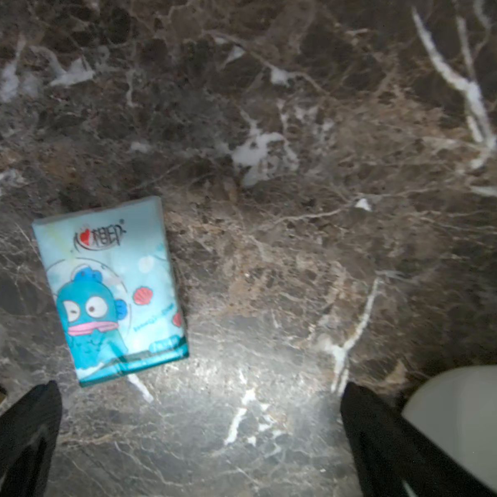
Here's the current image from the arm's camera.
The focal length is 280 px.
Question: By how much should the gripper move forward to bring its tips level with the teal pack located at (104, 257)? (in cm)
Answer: 4.0 centimeters

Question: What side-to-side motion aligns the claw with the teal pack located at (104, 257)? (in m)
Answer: left by 0.043 meters

